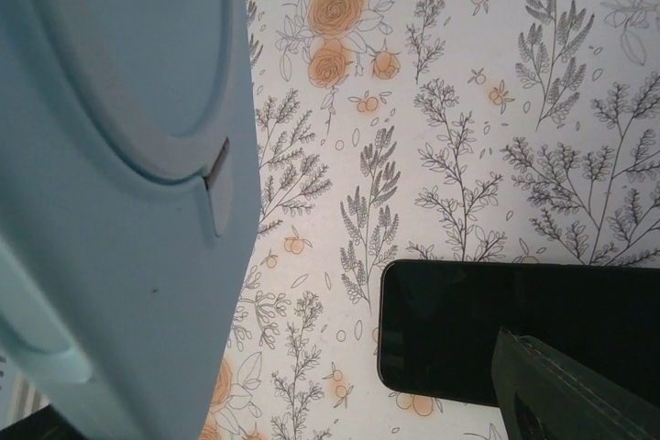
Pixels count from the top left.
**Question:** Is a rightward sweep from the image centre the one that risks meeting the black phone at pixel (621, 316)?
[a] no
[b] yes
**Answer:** [b] yes

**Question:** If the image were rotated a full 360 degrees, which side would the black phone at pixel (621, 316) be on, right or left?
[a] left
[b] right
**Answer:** [b] right

